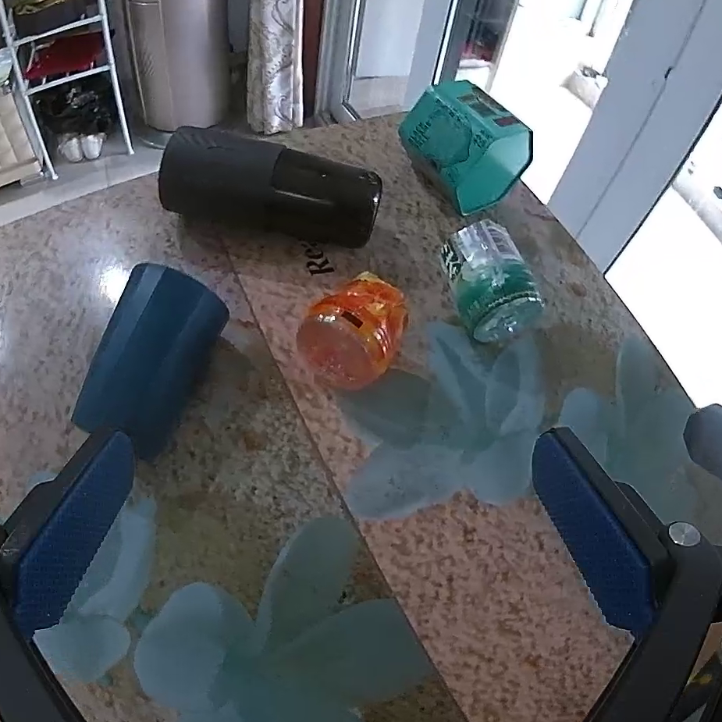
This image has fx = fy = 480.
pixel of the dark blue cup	(151, 357)
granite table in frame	YES
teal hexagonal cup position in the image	(464, 147)
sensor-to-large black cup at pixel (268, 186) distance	36 cm
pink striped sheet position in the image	pink striped sheet not found
